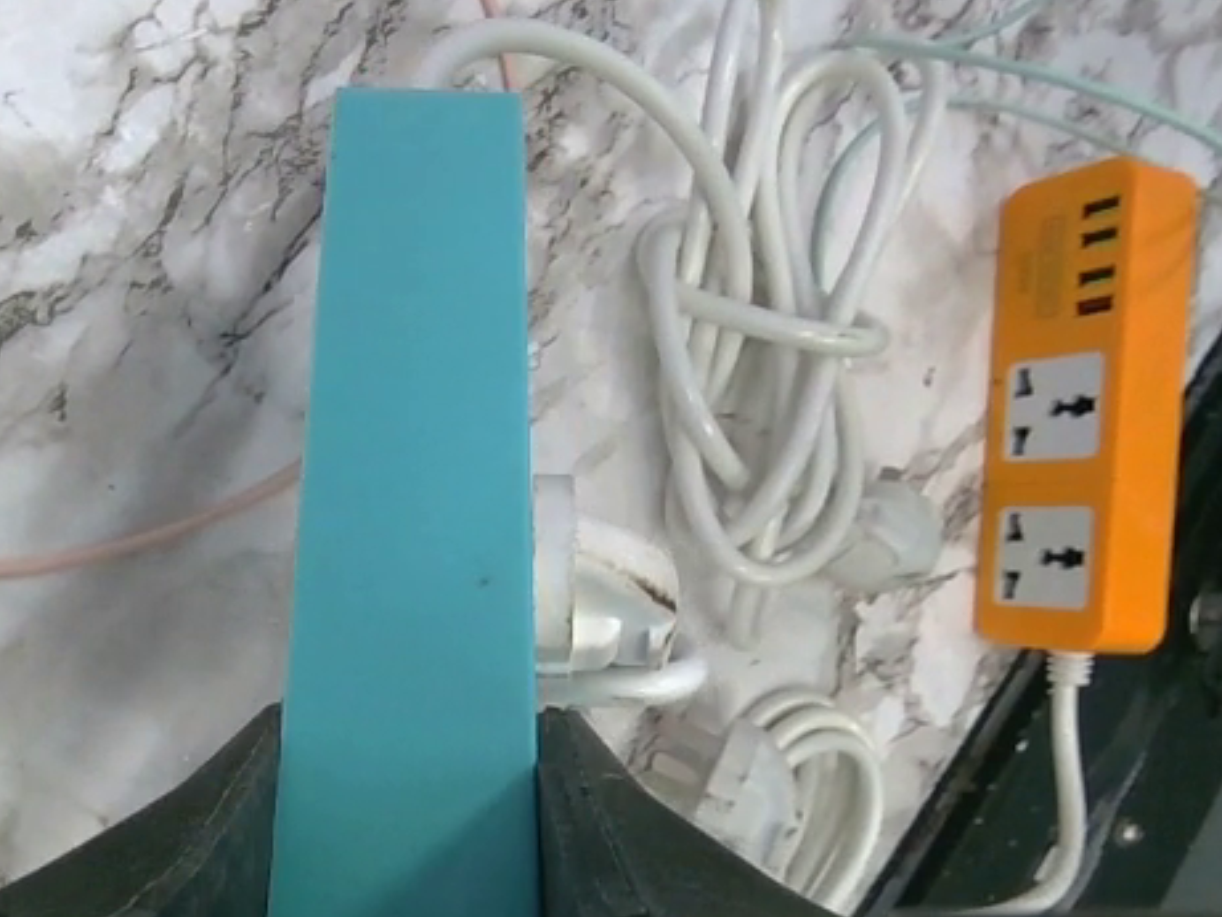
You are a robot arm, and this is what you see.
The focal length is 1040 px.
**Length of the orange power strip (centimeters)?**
15.8

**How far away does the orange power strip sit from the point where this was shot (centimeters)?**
33.1

